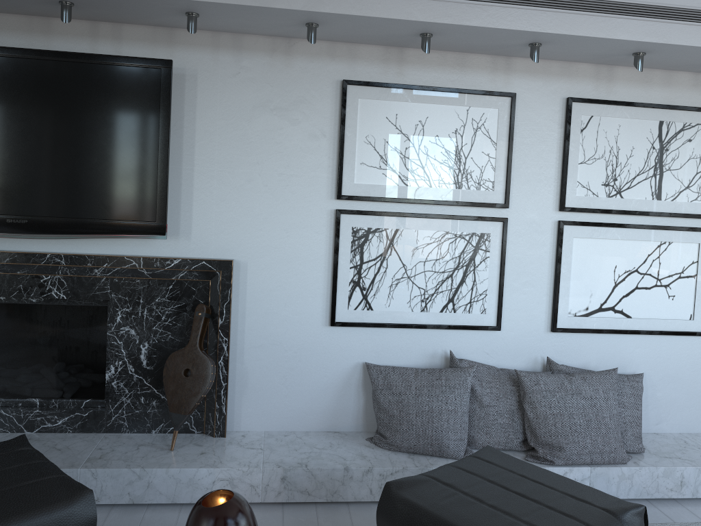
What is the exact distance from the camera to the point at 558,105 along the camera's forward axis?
2.79 meters

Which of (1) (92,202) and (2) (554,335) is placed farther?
(2) (554,335)

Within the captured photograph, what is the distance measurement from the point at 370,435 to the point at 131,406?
3.44 feet

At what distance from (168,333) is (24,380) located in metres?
0.64

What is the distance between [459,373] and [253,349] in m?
0.91

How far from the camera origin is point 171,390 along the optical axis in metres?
2.50

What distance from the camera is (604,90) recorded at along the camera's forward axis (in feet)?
9.24

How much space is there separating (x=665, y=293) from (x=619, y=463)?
86 centimetres

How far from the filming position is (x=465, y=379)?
259 cm

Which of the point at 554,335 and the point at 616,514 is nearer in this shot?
the point at 616,514

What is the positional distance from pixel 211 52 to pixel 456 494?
1.97 meters

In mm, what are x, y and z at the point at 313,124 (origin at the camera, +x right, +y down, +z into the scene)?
(-161, -501, 2661)

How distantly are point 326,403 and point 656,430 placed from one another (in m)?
1.62

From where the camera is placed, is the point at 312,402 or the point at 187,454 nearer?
the point at 187,454

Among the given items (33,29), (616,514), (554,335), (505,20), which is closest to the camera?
(616,514)

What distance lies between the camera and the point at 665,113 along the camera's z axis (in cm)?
284

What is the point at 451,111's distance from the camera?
2715mm

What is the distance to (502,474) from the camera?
6.11 ft

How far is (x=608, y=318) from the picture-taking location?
2864 mm

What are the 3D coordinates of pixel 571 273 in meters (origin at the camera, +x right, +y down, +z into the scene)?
(1.03, 0.16, 2.83)

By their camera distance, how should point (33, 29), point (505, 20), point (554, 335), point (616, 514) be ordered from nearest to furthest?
point (616, 514), point (505, 20), point (33, 29), point (554, 335)

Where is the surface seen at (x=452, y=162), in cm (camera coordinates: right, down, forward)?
(46, -34, 273)

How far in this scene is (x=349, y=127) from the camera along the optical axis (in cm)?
266
